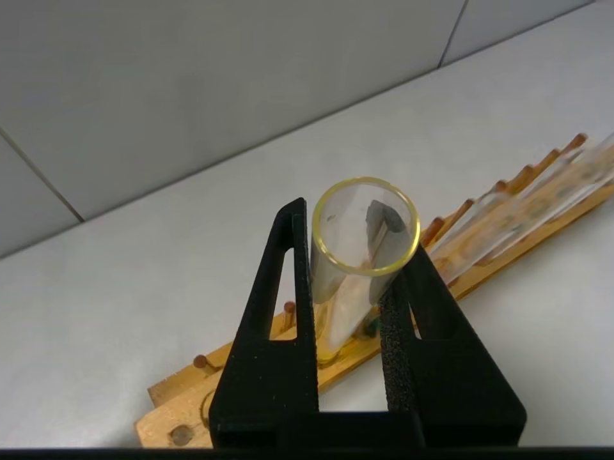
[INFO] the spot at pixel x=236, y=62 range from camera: 307mm.
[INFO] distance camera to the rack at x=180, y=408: 211mm.
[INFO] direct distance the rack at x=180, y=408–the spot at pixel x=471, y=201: 232mm.
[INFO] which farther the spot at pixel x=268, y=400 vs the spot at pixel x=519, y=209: The spot at pixel x=519, y=209.
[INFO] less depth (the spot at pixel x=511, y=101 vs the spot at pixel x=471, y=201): The spot at pixel x=471, y=201.
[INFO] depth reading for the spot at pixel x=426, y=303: 93mm.
